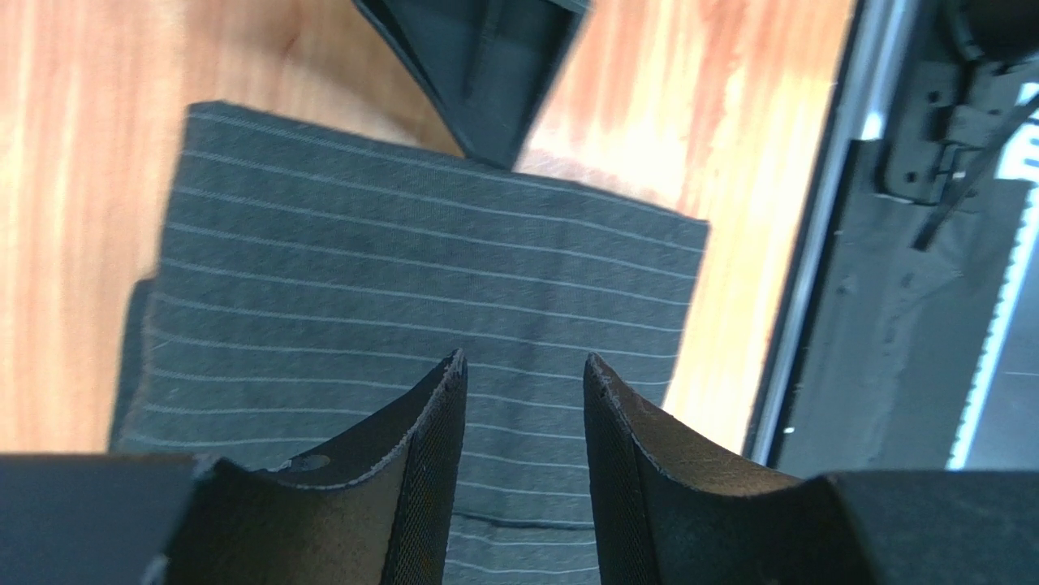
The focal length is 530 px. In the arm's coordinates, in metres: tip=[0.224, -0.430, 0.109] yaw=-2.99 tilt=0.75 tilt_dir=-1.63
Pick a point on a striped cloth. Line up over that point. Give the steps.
Striped cloth: pixel (366, 268)
Where the gripper would land: (491, 315)
Error right in the image ≈ -0.050 m
Error up in the image ≈ 0.021 m
Image right, in the arm's axes = (cos(yaw), sin(yaw)) = (cos(-2.99), sin(-2.99)) = (-0.989, -0.151)
Image up, in the arm's axes = (-sin(yaw), cos(yaw)) = (0.151, -0.989)
Move = error right · image right + error up · image up = -0.050 · (-0.989, -0.151) + 0.021 · (0.151, -0.989) = (0.053, -0.013) m
New position = tip + move = (0.224, -0.430) + (0.053, -0.013) = (0.277, -0.443) m
Length of the move = √(0.053² + (-0.013)²) = 0.055 m
Already lined up (within 0.02 m)? 0.055 ≥ 0.02, so no
